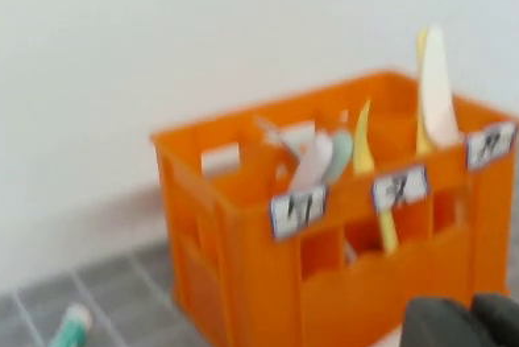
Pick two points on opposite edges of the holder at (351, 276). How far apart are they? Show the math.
Real size ≈ 24.5 cm
Opposite edges: (175, 281), (516, 149)
Apparent size = √((516 − 175)² + (281 − 149)²) = 366 px
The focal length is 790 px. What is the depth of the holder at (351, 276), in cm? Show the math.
Depth = focal length × real size ÷ apparent size = 790 × 24.5 ÷ 366 = 52.9 cm
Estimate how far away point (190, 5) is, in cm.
63.5
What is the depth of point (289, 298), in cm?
47.6
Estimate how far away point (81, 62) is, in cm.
61.5
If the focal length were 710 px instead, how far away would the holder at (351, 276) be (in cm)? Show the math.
Depth = focal length × real size ÷ apparent size = 710 × 24.5 ÷ 366 = 47.5 cm
